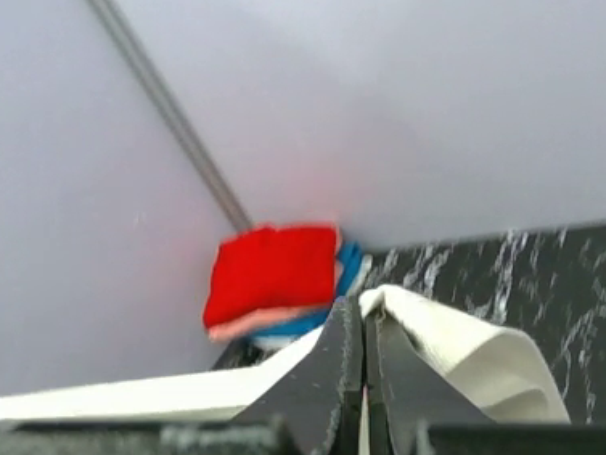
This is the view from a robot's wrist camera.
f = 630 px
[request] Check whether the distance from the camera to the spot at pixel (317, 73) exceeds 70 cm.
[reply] Yes
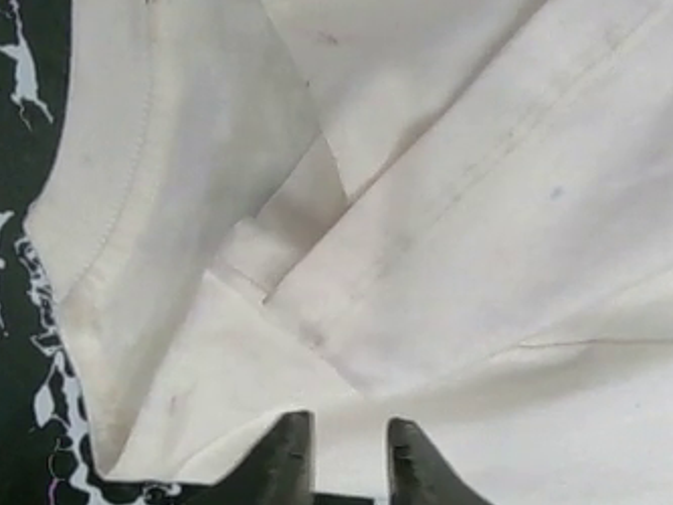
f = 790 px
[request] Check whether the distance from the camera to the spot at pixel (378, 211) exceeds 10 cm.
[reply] Yes
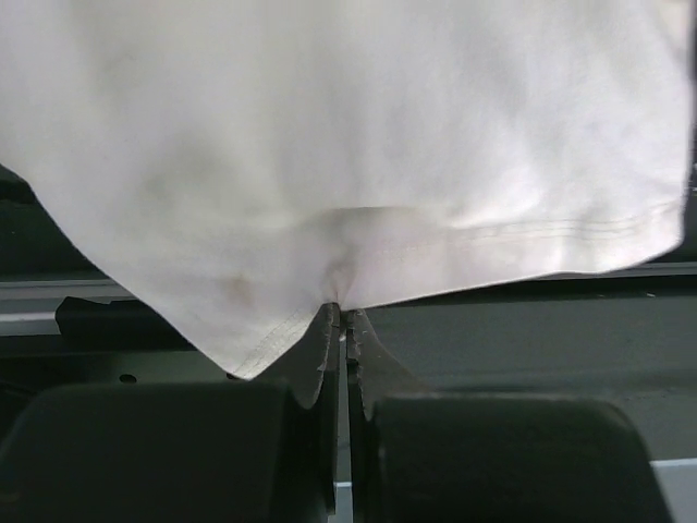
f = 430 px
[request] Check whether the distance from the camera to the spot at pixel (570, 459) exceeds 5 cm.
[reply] No
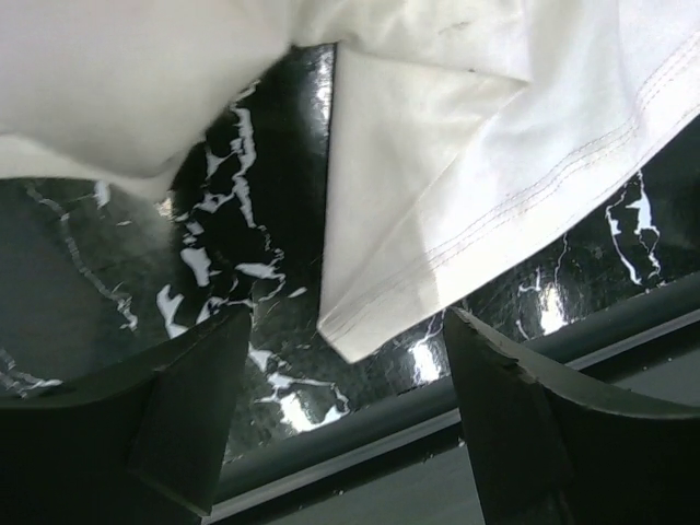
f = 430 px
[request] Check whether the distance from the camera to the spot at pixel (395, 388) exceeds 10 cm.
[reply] Yes
